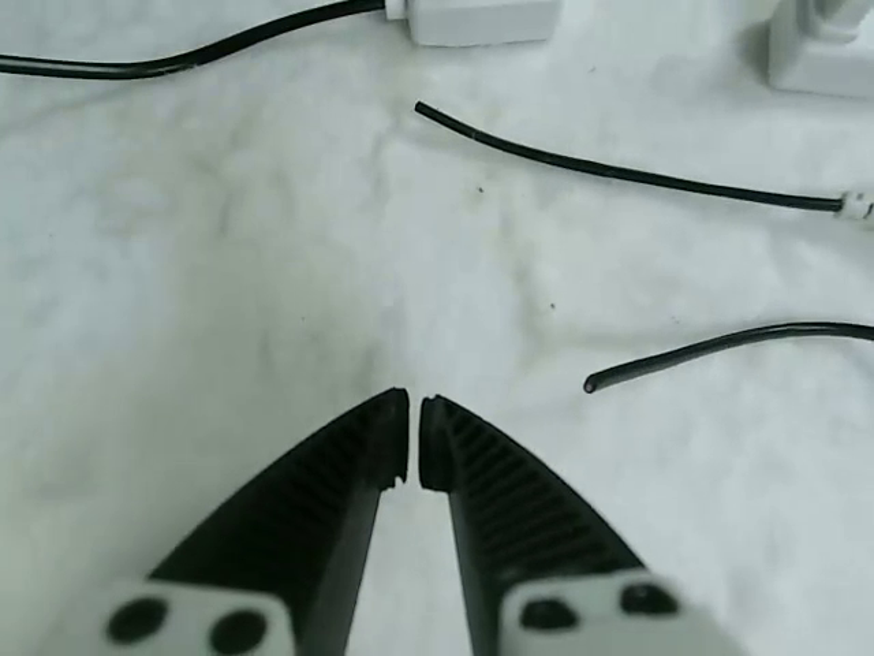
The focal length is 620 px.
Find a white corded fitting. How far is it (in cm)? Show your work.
Position in the image: (454, 23)
Edges: (410, 23), (556, 23)
Size in the image = 556 - 410 = 146 px
Real size ~ 4.7 cm
Depth = focal length * real size / size in the image = 620 * 4.7 / 146 = 20.0 cm
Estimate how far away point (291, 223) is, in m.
0.193
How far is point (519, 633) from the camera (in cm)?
7.1
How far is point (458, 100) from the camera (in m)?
0.199
